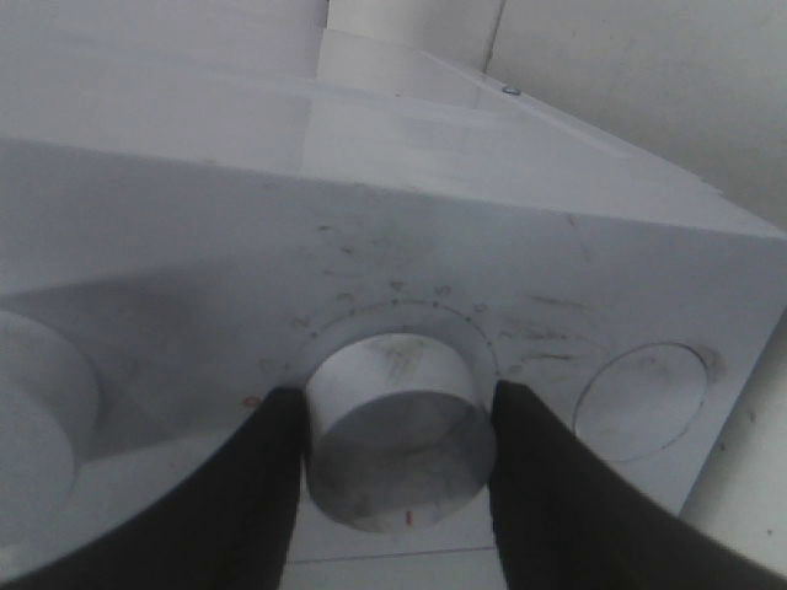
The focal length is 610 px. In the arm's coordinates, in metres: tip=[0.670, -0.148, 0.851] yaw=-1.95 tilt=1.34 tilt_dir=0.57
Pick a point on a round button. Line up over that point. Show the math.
Round button: pixel (637, 406)
Going straight down, the gripper lands at: (395, 430)
Offset right in the image ≈ -0.009 m (measured parallel to the ground, though from here the point appears right of the landing spot)
Offset up in the image ≈ 0.006 m
Image right, in the arm's axes = (cos(yaw), sin(yaw)) = (cos(-1.95), sin(-1.95)) = (-0.370, -0.929)
Image up, in the arm's axes = (-sin(yaw), cos(yaw)) = (0.929, -0.370)
Move = offset right × image right + offset up × image up = -0.009 × (-0.370, -0.929) + 0.006 × (0.929, -0.370) = (0.009, 0.006) m
Target = tip + move = (0.670, -0.148) + (0.009, 0.006) = (0.679, -0.142) m
Distance to move = √(0.009² + 0.006²) = 0.011 m
Lined up before the move (within 0.02 m)? 0.011 < 0.02, so yes
